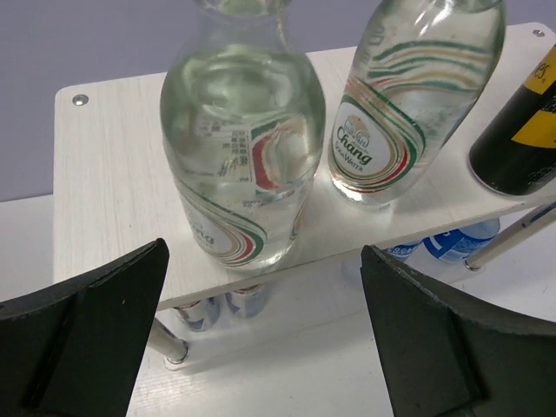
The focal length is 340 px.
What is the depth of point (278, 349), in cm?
51.2
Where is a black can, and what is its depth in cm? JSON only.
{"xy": [512, 158], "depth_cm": 22.4}
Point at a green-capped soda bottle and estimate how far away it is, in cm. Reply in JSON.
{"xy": [427, 56], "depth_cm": 14.3}
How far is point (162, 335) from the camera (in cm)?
32.5
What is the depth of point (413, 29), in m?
0.143
